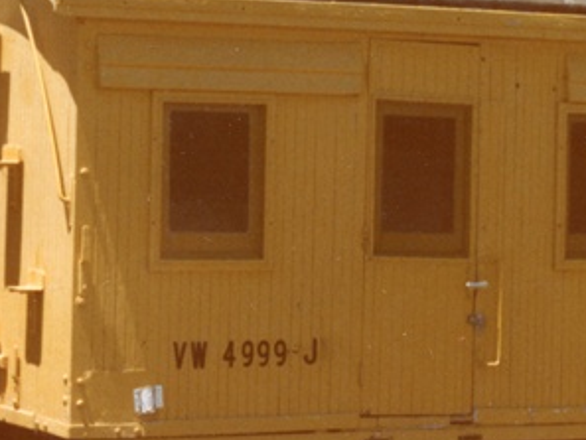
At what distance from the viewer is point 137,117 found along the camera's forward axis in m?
9.14

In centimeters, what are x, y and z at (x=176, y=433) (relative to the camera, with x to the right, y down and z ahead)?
(-58, 105, 924)

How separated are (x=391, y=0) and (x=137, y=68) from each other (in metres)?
1.48

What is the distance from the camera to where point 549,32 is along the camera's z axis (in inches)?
403

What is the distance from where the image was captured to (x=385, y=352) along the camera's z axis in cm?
982

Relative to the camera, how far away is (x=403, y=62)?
32.3 feet

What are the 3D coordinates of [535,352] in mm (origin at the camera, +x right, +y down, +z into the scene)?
(1297, 706, 10239)

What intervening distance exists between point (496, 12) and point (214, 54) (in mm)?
1648

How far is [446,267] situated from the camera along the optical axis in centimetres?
998

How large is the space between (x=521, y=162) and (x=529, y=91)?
0.39 meters

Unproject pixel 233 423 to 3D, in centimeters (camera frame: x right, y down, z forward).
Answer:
(-30, 102, 941)

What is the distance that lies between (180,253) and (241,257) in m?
0.34

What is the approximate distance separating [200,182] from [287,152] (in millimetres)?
489

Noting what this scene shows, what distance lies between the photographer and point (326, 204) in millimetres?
9658

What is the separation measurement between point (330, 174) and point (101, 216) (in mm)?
1304

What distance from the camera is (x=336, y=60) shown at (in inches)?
380

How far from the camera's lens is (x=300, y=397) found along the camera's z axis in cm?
959

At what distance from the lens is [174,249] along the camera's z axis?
9295mm
